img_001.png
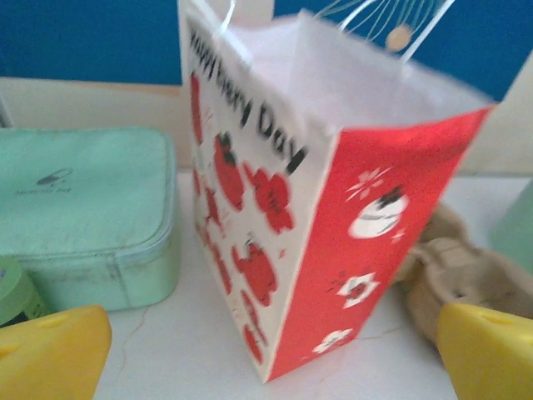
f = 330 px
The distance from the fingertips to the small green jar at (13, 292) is 240 mm.
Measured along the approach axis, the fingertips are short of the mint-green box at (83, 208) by 213 mm.
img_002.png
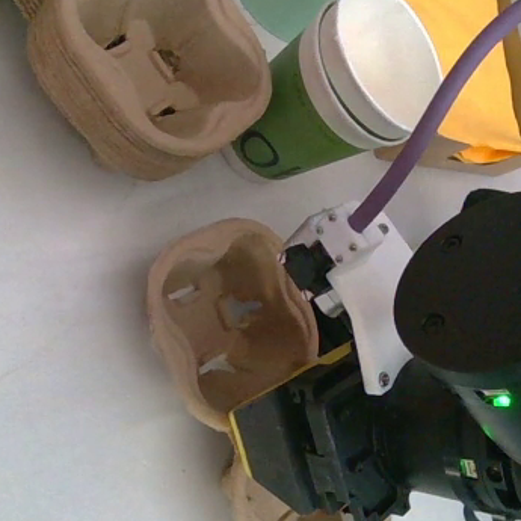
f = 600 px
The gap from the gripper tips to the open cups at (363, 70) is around 264 mm.
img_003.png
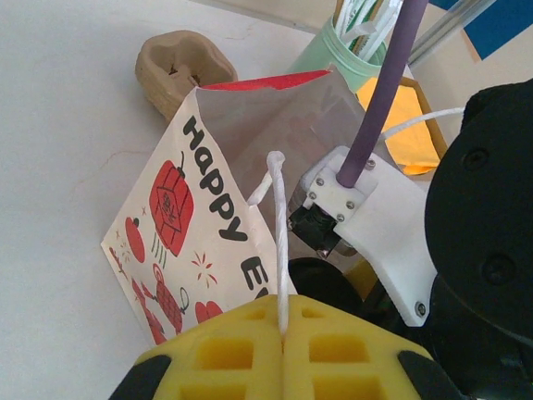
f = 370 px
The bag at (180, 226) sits 132 mm from the gripper's fingertips.
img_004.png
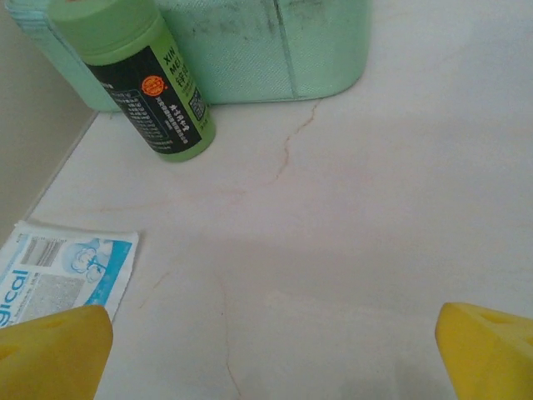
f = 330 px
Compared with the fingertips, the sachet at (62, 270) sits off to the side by 127 mm to the left.
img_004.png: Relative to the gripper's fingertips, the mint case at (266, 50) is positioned 3 mm to the left, 68 mm up and 157 mm forward.
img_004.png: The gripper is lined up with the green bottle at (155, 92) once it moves 66 mm to the left and 47 mm up.
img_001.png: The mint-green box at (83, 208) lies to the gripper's left.
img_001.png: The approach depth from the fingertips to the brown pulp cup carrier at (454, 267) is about 193 mm.
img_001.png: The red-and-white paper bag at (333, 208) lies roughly 84 mm from the fingertips.
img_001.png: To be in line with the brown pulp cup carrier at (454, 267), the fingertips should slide 182 mm to the right.
